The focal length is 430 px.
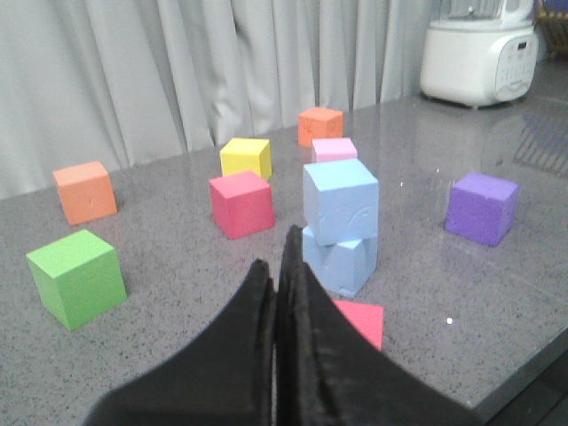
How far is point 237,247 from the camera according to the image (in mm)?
528

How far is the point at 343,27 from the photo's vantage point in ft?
3.05

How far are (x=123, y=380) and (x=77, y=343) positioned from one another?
0.233 ft

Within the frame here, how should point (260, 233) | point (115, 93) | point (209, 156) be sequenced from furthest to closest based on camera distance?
1. point (209, 156)
2. point (115, 93)
3. point (260, 233)

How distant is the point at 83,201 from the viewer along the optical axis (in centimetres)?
58.5

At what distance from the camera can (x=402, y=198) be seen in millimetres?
624

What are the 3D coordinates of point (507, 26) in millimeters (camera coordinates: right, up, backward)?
(459, 345, -906)

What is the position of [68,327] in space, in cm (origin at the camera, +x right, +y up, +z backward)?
(-20.2, -12.6, -41.1)

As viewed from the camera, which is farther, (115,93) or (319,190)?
(115,93)

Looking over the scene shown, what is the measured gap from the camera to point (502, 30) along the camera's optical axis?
0.90 meters

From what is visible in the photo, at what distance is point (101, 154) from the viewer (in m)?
0.74

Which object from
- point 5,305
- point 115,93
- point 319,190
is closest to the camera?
point 319,190

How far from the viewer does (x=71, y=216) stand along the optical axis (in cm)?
58.5

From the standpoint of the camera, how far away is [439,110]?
986 millimetres

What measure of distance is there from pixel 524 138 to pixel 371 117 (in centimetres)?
30.4

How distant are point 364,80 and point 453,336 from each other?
0.73 m

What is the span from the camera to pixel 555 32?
137.3cm

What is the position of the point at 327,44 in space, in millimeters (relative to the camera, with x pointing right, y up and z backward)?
(90, 309, -908)

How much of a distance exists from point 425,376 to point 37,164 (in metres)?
0.64

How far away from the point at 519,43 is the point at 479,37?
0.09 meters

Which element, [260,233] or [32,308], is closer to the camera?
[32,308]

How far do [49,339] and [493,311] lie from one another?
0.41 metres

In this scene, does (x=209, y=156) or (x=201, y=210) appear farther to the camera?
(x=209, y=156)
